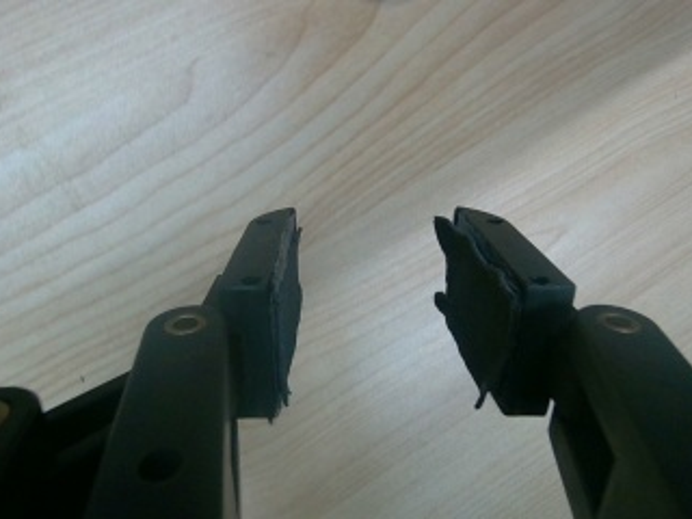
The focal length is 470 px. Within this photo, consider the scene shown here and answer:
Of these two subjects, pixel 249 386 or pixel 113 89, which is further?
pixel 113 89

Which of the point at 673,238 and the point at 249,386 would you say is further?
the point at 673,238

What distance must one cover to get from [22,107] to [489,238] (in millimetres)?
178

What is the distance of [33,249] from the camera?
0.170 m

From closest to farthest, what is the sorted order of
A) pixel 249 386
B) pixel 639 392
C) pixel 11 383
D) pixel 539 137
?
1. pixel 639 392
2. pixel 249 386
3. pixel 11 383
4. pixel 539 137

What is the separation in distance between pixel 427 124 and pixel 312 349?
4.02 inches

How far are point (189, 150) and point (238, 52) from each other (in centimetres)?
4.4

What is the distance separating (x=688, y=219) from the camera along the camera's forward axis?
0.205 meters

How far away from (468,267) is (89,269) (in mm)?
141

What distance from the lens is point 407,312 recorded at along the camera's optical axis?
0.186 metres

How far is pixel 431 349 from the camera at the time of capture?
7.35 inches

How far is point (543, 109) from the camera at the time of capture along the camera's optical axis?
200 mm

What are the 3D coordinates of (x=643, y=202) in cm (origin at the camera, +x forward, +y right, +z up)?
(20.3, 12.9, 2.5)

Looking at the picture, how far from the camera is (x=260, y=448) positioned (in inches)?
6.92

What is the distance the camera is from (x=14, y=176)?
0.562 feet

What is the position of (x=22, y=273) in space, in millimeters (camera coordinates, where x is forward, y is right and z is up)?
(169, -118, -5)

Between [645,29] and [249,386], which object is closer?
[249,386]

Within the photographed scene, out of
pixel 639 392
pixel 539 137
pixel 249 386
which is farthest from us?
pixel 539 137

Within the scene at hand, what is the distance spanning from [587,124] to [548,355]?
157mm

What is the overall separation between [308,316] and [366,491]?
7.1cm

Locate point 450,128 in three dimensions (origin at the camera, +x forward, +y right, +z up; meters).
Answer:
(0.194, 0.043, 0.054)

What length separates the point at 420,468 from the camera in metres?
0.183

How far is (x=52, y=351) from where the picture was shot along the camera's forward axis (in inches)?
6.64
